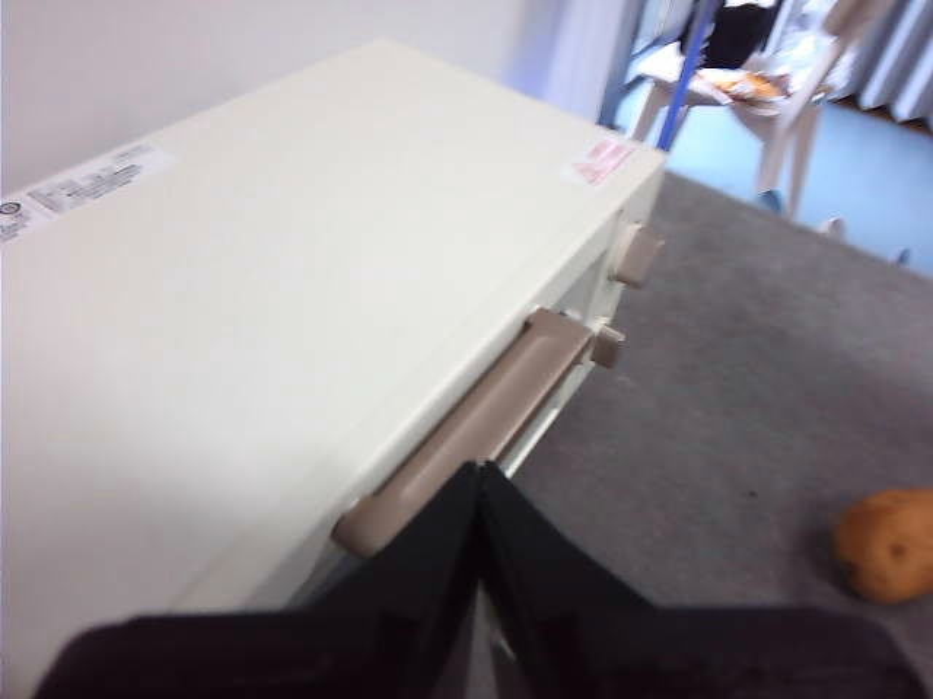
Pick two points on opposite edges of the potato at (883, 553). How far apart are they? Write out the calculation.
Physical size ≈ 6.5 cm
Opposite edges: (883, 491), (883, 602)
Size in pixels = 602 − 491 = 111 px
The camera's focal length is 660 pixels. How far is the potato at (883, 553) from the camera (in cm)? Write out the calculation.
Depth = focal length × physical size / size in pixels = 660 × 6.5 / 111 = 38.6 cm
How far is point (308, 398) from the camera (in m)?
0.220
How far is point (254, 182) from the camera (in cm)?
30.2
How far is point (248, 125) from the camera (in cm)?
33.4
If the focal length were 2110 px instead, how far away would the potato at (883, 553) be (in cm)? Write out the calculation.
Depth = focal length × physical size / size in pixels = 2110 × 6.5 / 111 = 123.6 cm
